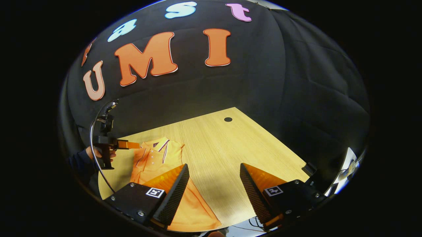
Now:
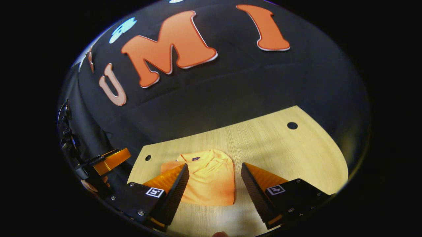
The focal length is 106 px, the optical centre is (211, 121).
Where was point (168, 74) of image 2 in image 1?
[143, 78]
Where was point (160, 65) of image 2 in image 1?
[139, 71]
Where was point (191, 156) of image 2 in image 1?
[152, 143]
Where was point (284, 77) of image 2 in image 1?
[223, 85]
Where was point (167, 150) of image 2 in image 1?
[132, 141]
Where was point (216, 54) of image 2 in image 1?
[177, 68]
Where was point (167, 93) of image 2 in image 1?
[139, 92]
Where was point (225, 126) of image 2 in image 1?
[177, 121]
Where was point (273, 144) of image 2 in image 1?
[212, 131]
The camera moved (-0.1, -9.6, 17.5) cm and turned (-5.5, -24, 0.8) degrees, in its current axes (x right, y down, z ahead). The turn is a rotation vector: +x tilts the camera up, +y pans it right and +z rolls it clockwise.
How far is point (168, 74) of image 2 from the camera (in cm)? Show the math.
In image 1: (143, 78)
Lens distortion: too large to triangulate
Estimated depth: about 34.8 cm
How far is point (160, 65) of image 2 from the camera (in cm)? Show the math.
In image 1: (139, 71)
Lens distortion: too large to triangulate
Estimated depth: about 31.4 cm
